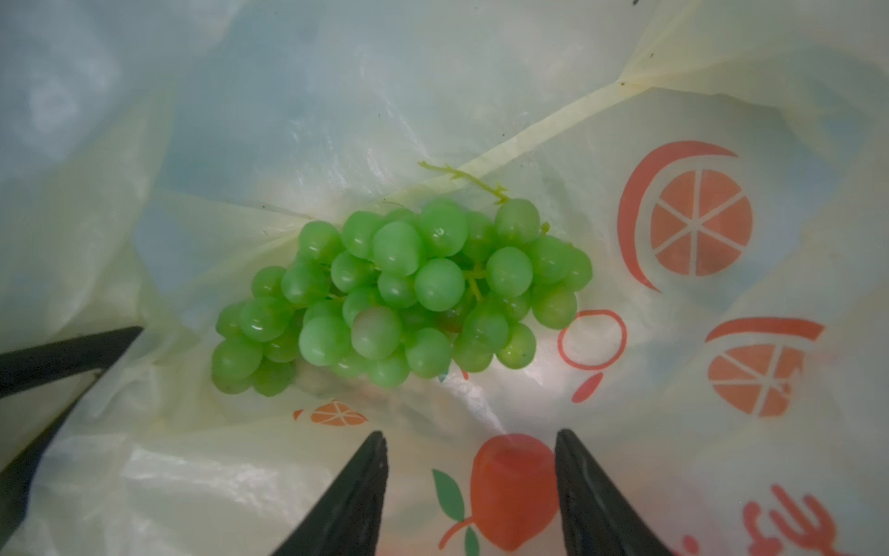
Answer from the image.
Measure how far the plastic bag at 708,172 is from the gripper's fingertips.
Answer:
0.157 m
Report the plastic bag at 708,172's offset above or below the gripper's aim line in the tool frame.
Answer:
0.062 m up
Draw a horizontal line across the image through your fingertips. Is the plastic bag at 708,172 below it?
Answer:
no
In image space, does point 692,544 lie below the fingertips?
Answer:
yes
